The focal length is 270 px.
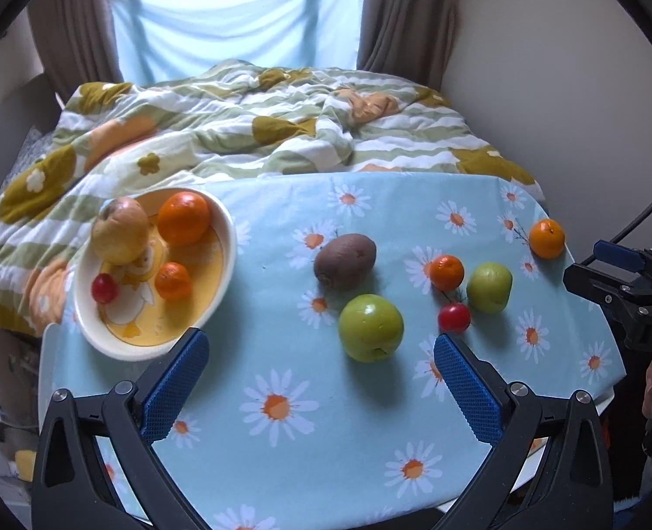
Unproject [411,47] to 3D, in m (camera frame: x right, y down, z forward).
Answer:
(0.447, -1.107, 0.989)

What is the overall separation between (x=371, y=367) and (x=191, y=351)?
0.168 m

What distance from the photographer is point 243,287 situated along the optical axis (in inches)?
9.90

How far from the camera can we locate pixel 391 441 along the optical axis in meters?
0.187

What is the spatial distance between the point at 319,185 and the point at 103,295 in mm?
287

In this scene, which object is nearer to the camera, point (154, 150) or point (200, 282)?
point (200, 282)

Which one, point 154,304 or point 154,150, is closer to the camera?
point 154,304

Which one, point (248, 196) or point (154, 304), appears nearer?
point (154, 304)

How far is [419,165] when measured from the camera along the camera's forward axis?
601 millimetres

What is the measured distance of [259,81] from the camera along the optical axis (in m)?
0.849

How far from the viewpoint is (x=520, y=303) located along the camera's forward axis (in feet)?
0.861

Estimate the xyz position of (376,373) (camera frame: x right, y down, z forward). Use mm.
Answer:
(44, 95, 219)

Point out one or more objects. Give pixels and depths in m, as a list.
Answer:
- bowl [227, 249]: 0.244 m

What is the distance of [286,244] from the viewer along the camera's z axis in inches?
11.04

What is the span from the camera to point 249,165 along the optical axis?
23.86 inches

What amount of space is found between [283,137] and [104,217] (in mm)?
531

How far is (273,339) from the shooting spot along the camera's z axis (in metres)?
0.228

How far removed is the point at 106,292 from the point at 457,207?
0.438 meters
